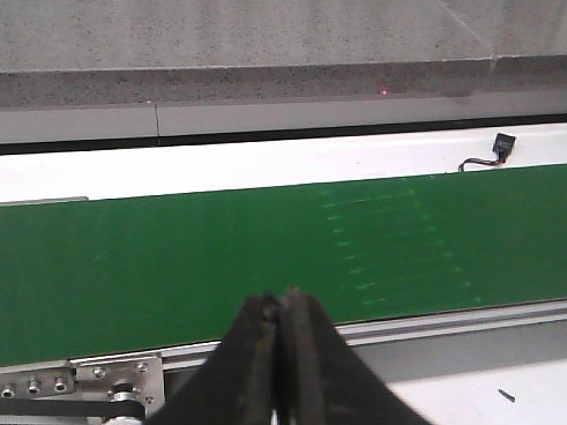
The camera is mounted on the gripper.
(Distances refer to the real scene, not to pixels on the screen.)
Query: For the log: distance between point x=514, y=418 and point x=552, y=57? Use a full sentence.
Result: The estimated distance from point x=552, y=57 to point x=514, y=418 is 42.5 centimetres.
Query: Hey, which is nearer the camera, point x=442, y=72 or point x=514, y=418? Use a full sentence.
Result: Point x=442, y=72 and point x=514, y=418 differ in depth, and the closer of them is point x=514, y=418.
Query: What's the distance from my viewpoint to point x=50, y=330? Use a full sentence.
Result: In this image, the depth of point x=50, y=330 is roughly 35.0 centimetres.
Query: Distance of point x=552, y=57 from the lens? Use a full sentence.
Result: From the lens, point x=552, y=57 is about 64.4 centimetres away.
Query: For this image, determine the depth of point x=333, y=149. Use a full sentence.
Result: The distance from the camera to point x=333, y=149 is 64.6 centimetres.
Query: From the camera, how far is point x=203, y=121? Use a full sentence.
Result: The distance between the lens and point x=203, y=121 is 62.9 centimetres.
